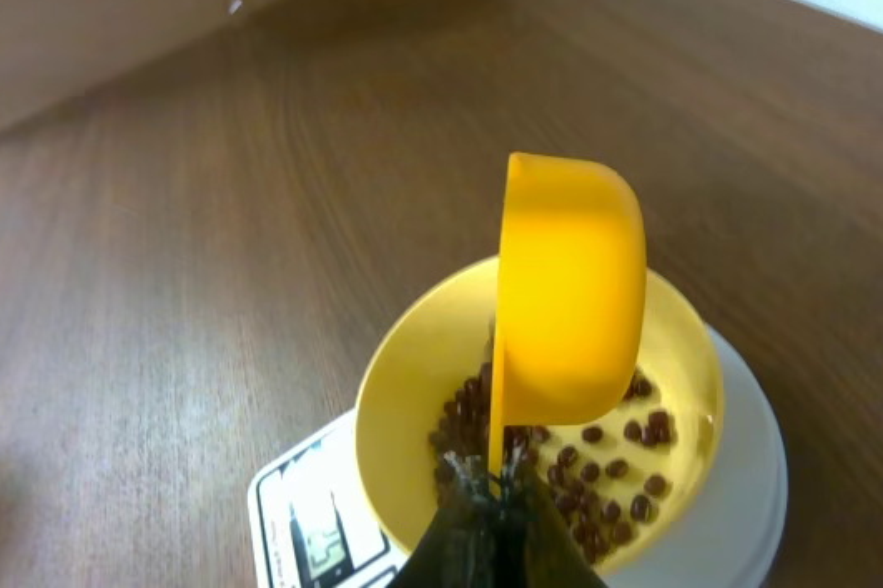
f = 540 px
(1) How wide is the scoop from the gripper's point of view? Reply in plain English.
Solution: That'd be about 2.8 cm.
